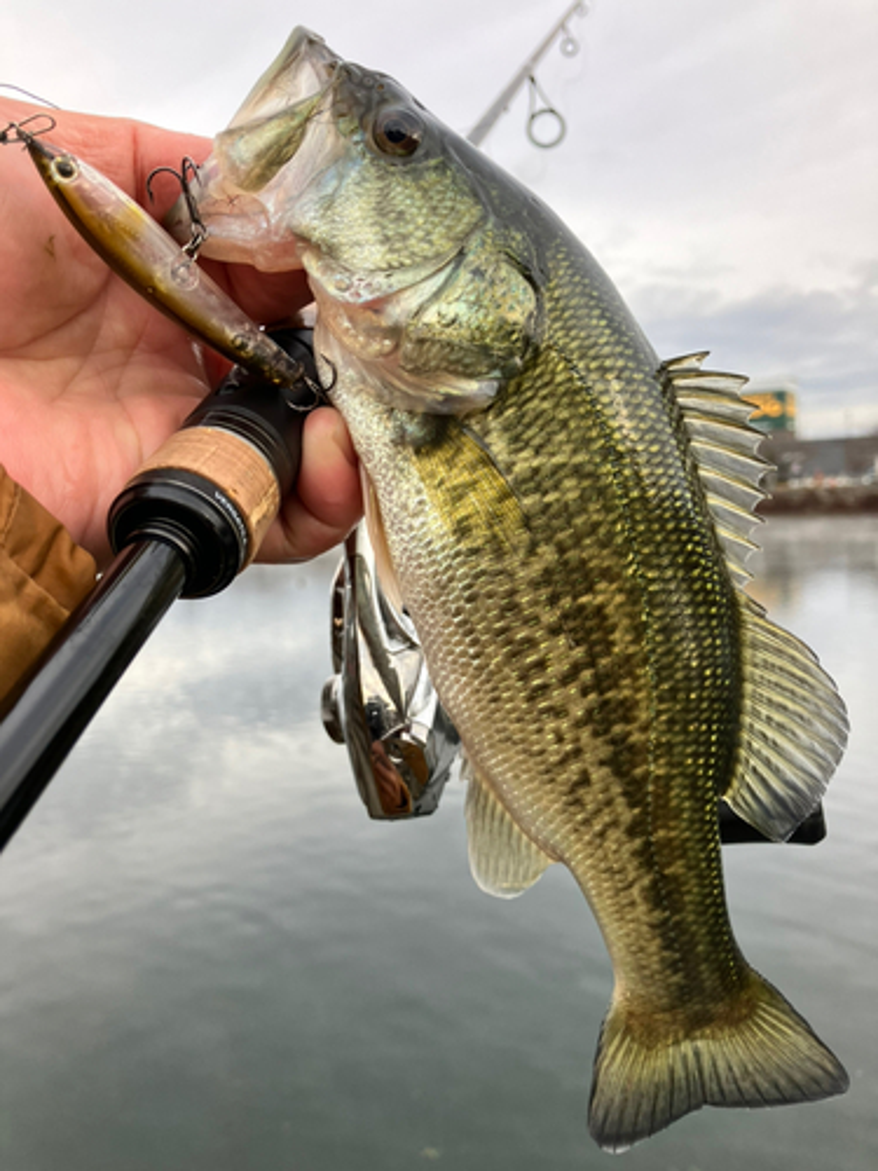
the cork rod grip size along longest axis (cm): 2.8
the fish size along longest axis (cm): 27.7
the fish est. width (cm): 8.9
